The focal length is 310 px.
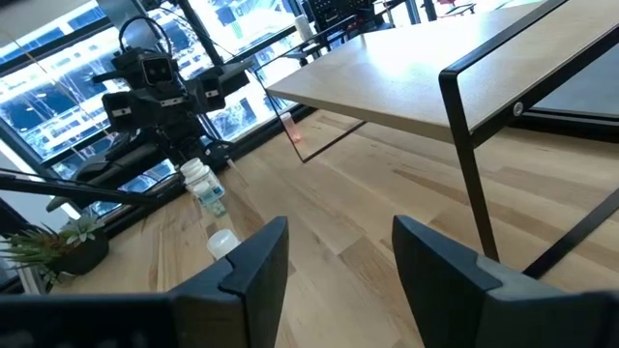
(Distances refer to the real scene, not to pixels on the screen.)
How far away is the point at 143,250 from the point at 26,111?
10.409ft

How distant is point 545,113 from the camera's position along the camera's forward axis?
0.381 metres

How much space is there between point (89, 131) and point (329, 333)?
346.2cm

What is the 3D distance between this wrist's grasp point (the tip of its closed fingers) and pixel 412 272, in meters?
0.028

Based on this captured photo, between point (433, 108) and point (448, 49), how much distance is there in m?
0.126

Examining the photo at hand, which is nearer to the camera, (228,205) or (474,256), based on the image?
(474,256)

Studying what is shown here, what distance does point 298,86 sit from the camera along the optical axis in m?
0.426

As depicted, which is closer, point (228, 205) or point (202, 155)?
point (228, 205)

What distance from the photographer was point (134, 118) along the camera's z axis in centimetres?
49.7

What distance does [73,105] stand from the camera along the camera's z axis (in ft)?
9.259

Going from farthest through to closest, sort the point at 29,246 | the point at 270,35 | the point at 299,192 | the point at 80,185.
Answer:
the point at 270,35 > the point at 80,185 > the point at 29,246 > the point at 299,192

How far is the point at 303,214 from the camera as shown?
440 mm

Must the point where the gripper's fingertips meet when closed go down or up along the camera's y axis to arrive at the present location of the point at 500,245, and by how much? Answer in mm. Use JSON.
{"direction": "down", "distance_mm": 44}

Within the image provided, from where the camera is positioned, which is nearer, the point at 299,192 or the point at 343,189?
the point at 343,189

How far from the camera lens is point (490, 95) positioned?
181mm

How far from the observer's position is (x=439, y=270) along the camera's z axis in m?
0.074

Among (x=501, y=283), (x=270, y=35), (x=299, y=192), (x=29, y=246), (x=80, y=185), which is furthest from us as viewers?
(x=270, y=35)

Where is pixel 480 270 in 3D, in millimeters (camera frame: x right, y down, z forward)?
(35, 20, 66)

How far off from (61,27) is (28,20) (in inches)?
9.15

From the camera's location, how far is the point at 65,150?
2.907 m

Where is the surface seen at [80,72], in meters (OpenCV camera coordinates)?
(-2.112, -0.920, 2.779)

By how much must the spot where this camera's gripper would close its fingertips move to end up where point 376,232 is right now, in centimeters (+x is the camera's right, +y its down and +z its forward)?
(5.7, 4.6, 24.2)

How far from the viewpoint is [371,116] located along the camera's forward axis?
243mm

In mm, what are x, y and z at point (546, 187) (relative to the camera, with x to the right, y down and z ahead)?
(226, 12, 305)

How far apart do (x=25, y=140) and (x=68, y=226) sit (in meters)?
3.139

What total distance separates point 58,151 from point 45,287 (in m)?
3.013

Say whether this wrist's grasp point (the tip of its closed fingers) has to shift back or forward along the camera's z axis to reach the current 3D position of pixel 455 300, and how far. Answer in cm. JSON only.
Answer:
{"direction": "back", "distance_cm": 4.2}
